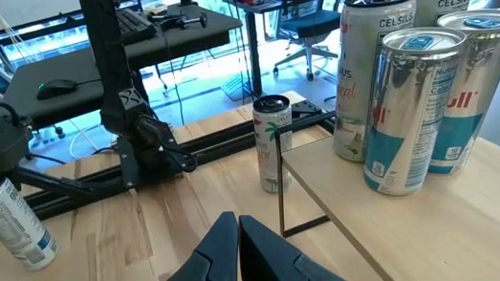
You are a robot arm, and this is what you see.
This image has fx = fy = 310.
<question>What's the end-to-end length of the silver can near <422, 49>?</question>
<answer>about 14.0 cm</answer>
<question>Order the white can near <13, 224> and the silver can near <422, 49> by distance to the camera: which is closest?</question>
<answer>the silver can</answer>
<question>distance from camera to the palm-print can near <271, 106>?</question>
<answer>about 45.4 cm</answer>
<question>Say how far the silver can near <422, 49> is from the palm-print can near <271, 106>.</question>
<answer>about 24.5 cm</answer>
